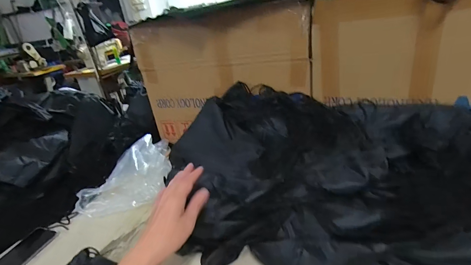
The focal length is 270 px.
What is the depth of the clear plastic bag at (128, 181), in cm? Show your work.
Edge pixels: (81, 214), (165, 140)
Actual size ~ 35.1 cm
Size in pixels = sqrt((165 - 81)**2 + (214 - 140)**2) = 112 px
Depth = focal length * actual size / size in pixels = 270 * 35.1 / 112 = 84.6 cm
